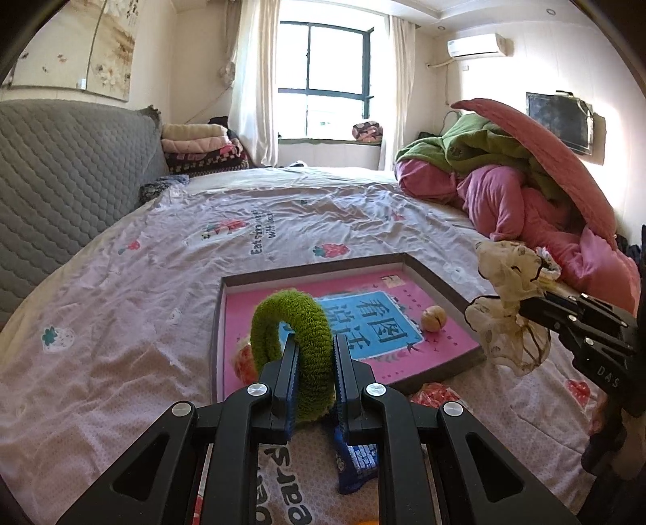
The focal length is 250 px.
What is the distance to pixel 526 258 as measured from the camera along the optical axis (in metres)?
0.145

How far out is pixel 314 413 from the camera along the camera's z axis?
110 mm

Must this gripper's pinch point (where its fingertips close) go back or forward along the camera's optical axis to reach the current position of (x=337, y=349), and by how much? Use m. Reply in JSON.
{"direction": "back", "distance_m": 0.023}

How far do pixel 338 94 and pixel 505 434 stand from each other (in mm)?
3939

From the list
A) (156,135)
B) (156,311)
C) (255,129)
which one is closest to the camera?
(156,311)

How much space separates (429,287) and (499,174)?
21.37 inches

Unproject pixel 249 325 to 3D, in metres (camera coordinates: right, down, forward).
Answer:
(-0.088, 0.061, 0.301)

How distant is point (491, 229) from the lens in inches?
24.12

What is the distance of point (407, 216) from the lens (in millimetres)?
676

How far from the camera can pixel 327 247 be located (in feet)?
1.650

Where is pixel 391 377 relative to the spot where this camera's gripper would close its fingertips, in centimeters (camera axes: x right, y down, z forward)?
(7.3, 6.6, 9.7)

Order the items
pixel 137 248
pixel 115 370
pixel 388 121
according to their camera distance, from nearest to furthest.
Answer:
pixel 115 370, pixel 137 248, pixel 388 121

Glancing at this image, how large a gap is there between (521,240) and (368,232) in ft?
1.504

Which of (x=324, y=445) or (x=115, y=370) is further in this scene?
(x=115, y=370)

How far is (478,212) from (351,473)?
774 millimetres

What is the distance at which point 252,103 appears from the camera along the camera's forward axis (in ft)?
6.782

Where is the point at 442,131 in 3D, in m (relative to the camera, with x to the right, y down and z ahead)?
(1.752, -2.064, 2.778)

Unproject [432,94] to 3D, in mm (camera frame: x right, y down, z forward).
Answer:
(1559, -2513, 2491)

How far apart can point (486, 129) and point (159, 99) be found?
2.553 m

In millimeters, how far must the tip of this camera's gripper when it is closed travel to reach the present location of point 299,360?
25

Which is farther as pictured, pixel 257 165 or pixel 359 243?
pixel 257 165

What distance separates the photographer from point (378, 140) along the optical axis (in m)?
2.768

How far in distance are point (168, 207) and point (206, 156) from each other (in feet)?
3.628

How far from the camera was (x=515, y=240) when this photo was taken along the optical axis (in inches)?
21.05

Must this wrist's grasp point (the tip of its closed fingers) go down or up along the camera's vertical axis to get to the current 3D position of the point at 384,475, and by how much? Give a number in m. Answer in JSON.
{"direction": "down", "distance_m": 0.016}

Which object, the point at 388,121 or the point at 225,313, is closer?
the point at 225,313

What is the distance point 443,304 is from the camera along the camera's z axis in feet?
1.064
